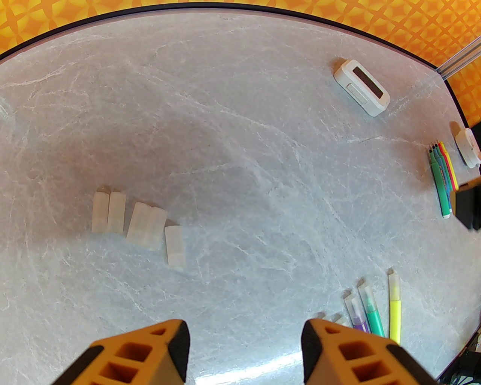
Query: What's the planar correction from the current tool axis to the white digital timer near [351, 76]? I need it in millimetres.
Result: right 173; up 105
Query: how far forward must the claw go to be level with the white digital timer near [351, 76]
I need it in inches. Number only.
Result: 10.7
